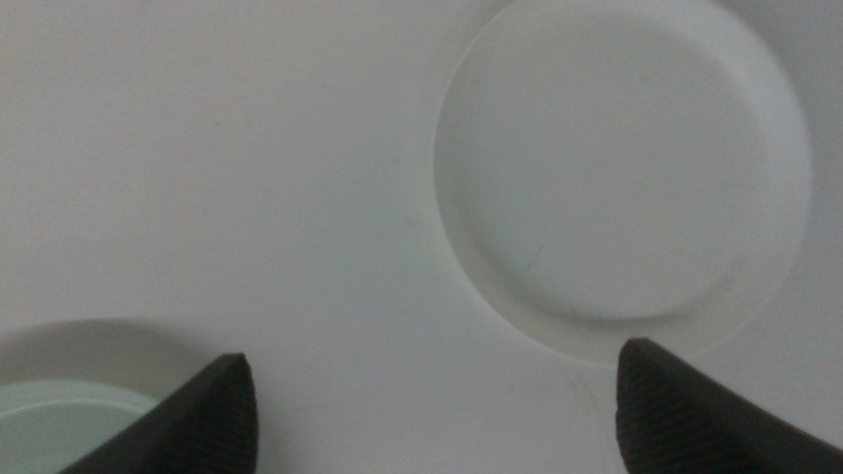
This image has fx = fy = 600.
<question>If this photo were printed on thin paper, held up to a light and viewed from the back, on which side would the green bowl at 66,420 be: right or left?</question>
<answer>Right.</answer>
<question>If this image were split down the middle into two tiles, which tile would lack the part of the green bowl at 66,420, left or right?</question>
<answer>Right.</answer>
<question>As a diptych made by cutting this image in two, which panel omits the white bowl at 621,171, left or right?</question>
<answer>Left.</answer>
